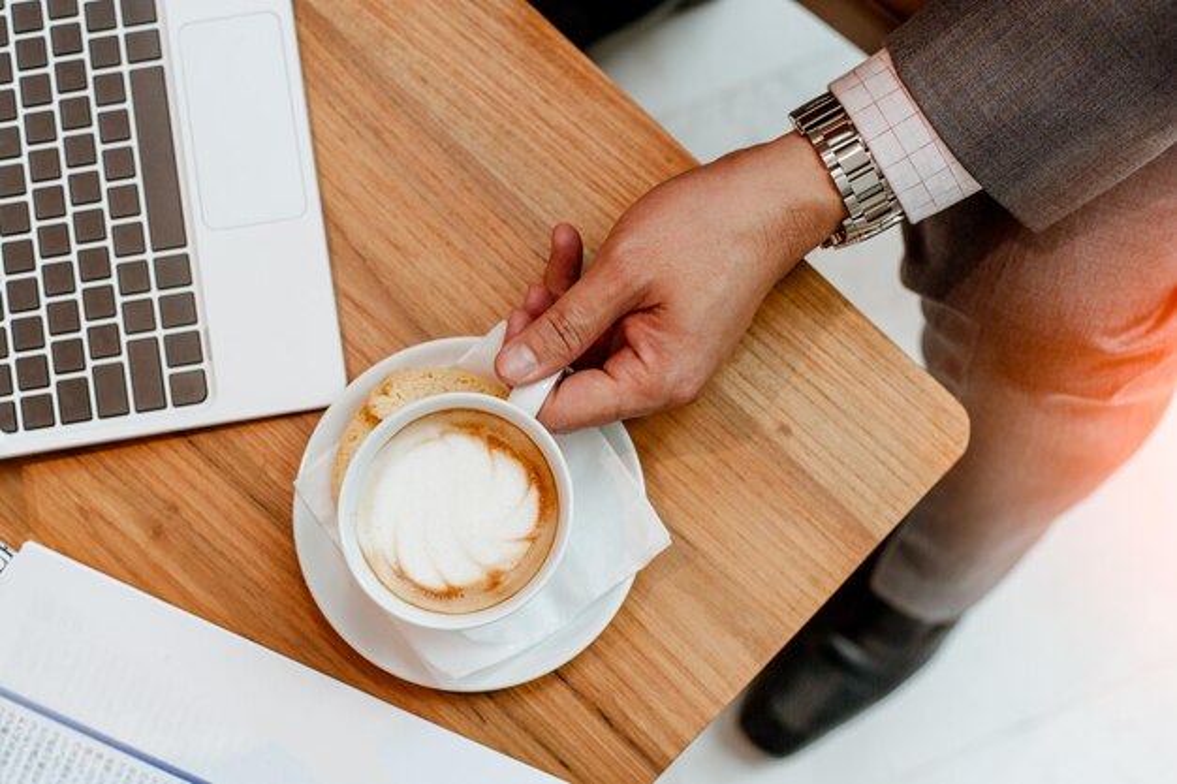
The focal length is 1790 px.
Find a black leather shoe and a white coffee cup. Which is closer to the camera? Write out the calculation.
Black leather shoe: pixel (835, 668), depth ≈ 139.3 cm
White coffee cup: pixel (361, 480), depth ≈ 86.1 cm
Comparison: 86.1 < 139.3
Answer: white coffee cup
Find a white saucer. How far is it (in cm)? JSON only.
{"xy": [373, 617], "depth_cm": 90.0}
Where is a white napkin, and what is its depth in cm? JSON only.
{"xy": [581, 568], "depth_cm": 88.9}
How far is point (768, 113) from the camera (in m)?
1.505
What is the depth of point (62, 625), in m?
0.900
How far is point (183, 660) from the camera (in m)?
0.901
